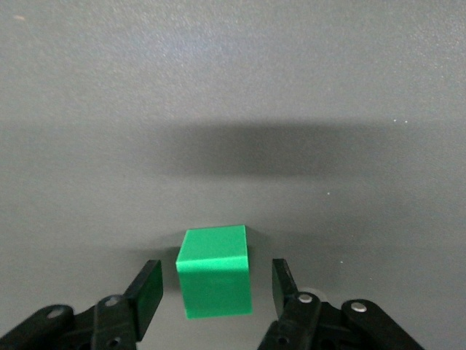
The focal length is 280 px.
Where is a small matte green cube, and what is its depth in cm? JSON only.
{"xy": [212, 264], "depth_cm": 13.4}
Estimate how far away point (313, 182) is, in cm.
15.8
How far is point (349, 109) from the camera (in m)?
0.147
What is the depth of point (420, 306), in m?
0.180
